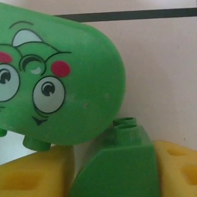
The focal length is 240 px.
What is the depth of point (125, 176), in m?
0.07
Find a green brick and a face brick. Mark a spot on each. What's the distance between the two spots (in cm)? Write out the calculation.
Green brick: at (117, 158), depth ~ 7.4 cm
Face brick: at (26, 73), depth ~ 7.4 cm
Gap across the image ~ 3.8 cm
Depth gap = 7.4 - 7.4 = 0.0 cm
Total distance = sqrt(gap across the image**2 + depth gap**2) = sqrt(3.8**2 + 0.0**2) = 3.8 cm
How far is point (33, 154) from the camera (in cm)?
8.0
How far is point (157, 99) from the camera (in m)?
0.10
